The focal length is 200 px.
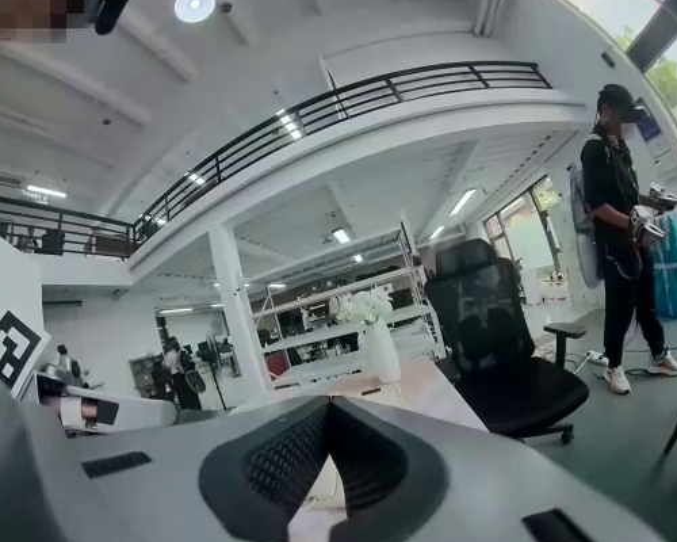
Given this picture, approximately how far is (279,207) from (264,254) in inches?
54.61

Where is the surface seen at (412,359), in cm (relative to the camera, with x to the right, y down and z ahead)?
(24.6, 28.8, 61.6)

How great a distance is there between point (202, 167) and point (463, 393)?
396.2cm

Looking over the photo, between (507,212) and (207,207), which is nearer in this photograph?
(207,207)

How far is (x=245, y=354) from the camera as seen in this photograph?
6.686 ft

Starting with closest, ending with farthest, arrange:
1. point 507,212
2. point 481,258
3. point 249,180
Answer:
point 481,258 → point 249,180 → point 507,212

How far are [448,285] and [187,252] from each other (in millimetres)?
3344

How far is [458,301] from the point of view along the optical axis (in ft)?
3.223

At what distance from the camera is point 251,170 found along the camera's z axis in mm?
2119

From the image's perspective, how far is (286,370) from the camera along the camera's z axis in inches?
98.19

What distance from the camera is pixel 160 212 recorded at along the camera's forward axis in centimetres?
299.0

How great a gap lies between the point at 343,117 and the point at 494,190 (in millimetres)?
3698

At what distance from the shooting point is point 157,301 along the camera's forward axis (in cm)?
371.4

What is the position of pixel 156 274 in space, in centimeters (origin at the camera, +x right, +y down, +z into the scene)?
(-326.2, -1.7, 295.8)

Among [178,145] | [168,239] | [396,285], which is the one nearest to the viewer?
[168,239]

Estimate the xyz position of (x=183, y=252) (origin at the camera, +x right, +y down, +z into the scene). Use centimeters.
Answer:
(-222.8, -31.0, 254.9)

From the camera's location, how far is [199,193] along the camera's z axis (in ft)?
8.967

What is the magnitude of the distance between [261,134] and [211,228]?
1512 millimetres

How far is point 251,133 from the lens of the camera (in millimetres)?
2473

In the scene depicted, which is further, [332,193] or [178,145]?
[178,145]

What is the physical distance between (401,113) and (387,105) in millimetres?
528

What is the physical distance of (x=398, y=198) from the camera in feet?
11.643
